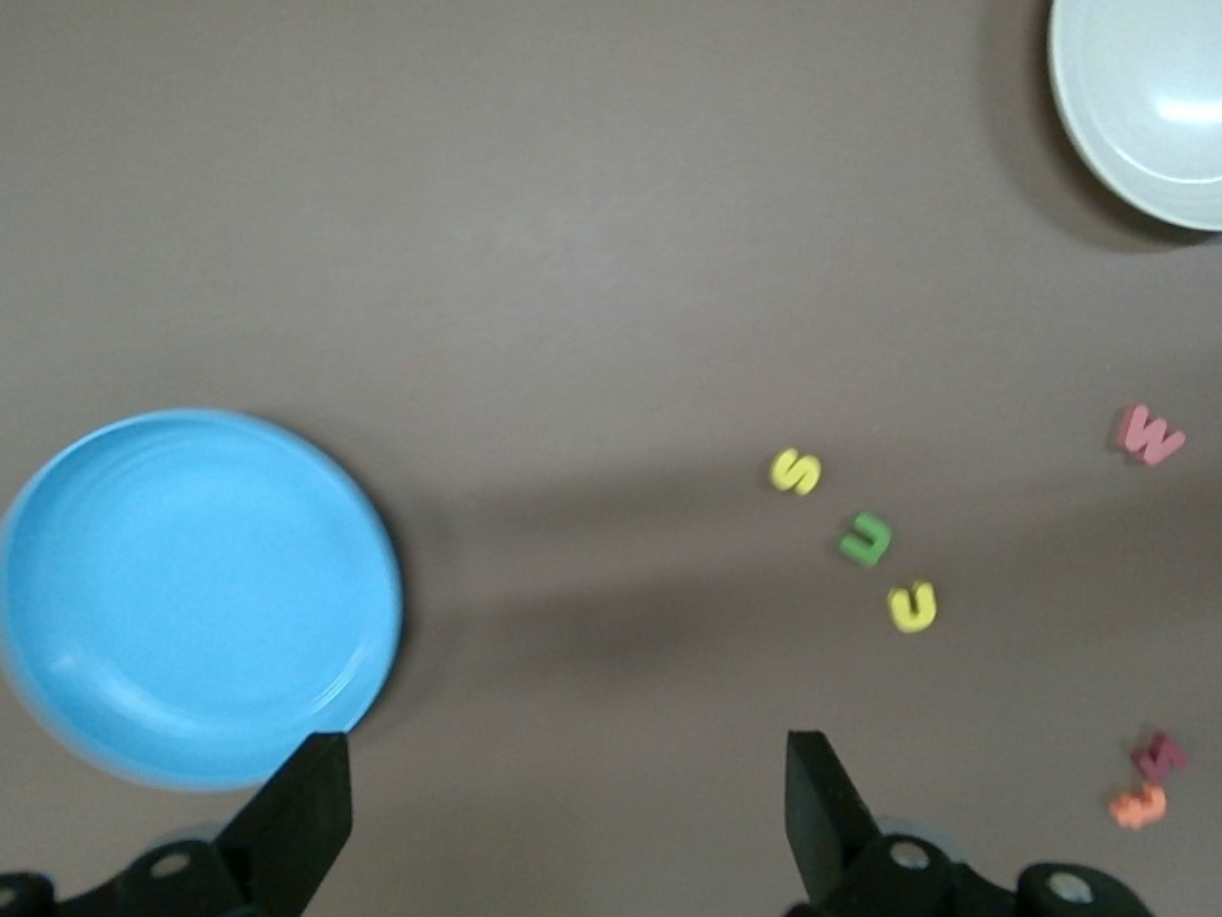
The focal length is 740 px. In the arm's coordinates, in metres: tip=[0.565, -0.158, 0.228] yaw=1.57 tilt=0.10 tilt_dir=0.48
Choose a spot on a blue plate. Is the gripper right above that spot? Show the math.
Blue plate: pixel (201, 597)
Spot straight below the gripper: (578, 506)
Offset right in the image ≈ -0.202 m
Offset up in the image ≈ -0.042 m
Image right, in the arm's axes = (cos(yaw), sin(yaw)) = (cos(1.57), sin(1.57)) = (0.001, 1.000)
Image up, in the arm's axes = (-sin(yaw), cos(yaw)) = (-1.000, 0.001)
Move = offset right · image right + offset up · image up = -0.202 · (0.001, 1.000) + (-0.042) · (-1.000, 0.001) = (0.042, -0.202) m
Target = tip + move = (0.565, -0.158) + (0.042, -0.202) = (0.607, -0.360) m
Length of the move = √(0.042² + (-0.202)²) = 0.206 m
Lined up (within 0.02 m)? 0.206 ≥ 0.02, so no
